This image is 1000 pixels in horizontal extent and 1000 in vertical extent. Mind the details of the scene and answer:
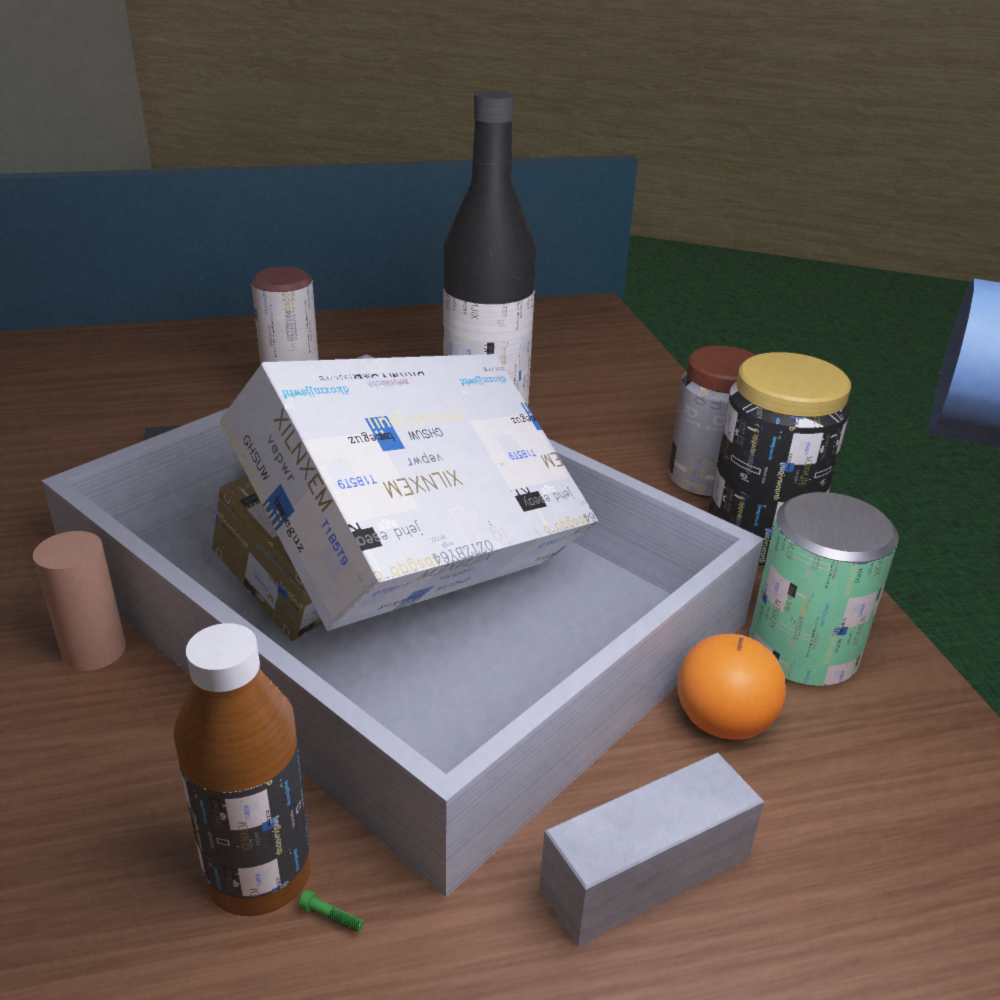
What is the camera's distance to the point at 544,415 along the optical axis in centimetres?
94.1

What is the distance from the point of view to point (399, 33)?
10.969 feet

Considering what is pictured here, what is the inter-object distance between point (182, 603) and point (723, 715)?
33.0cm

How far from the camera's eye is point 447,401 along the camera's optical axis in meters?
0.639

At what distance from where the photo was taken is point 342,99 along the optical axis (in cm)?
353.2

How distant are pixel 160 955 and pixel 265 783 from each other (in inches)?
4.38

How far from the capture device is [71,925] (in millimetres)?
481

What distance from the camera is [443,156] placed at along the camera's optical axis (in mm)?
3518

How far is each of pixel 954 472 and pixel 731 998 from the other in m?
1.924

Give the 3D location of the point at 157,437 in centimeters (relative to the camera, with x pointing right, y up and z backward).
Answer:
(-25.9, 4.7, -73.4)

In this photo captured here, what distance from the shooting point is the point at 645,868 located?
473 millimetres

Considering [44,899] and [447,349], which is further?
[447,349]

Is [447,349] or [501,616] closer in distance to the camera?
[501,616]

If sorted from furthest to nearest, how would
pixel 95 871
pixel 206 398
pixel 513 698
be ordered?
pixel 206 398
pixel 513 698
pixel 95 871

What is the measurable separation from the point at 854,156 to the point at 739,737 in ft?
9.685

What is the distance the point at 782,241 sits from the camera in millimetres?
3283

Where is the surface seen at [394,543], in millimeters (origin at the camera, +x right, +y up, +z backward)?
(-58, -24, -534)
